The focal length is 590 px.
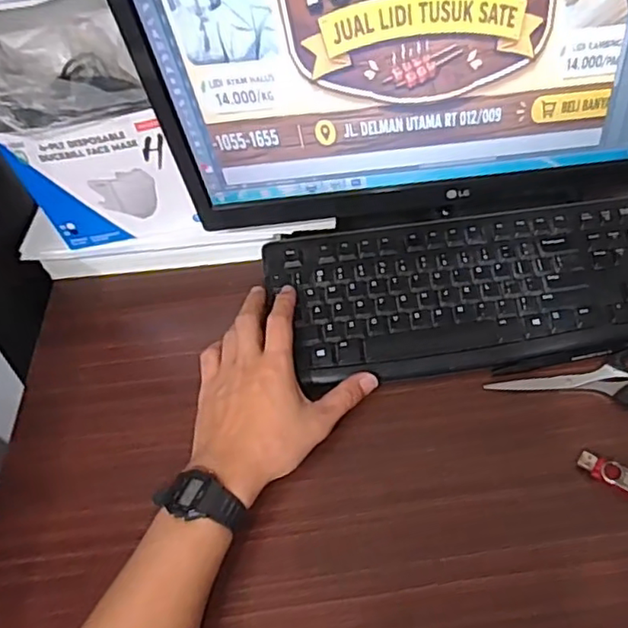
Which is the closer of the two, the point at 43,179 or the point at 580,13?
the point at 580,13

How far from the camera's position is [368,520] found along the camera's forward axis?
42.5cm

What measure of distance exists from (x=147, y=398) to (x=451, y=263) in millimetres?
297

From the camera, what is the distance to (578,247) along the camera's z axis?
20.32 inches

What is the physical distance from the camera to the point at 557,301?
0.491 m

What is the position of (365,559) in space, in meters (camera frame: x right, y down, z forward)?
(0.038, 0.177, 0.407)

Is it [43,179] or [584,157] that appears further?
[43,179]

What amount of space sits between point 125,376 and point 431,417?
0.278m

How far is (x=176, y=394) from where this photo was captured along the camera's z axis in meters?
0.546

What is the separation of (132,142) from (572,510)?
444mm

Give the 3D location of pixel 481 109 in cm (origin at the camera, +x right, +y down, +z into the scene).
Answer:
(13.3, -15.7, 44.9)

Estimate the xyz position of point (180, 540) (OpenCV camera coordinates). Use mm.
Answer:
(-83, 149, 394)

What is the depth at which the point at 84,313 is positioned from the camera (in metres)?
0.608

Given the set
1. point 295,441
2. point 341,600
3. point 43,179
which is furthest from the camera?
point 43,179

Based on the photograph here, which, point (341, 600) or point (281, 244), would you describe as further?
point (281, 244)

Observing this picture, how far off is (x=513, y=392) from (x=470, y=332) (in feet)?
0.210

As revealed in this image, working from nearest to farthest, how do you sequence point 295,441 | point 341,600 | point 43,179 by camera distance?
point 341,600
point 295,441
point 43,179

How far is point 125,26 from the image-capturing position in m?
0.413

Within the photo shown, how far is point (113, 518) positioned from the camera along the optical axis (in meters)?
0.483

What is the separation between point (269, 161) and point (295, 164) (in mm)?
21

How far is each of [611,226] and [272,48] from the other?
0.338 m

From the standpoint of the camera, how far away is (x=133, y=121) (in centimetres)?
50.0

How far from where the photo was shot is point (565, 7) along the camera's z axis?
0.392 metres
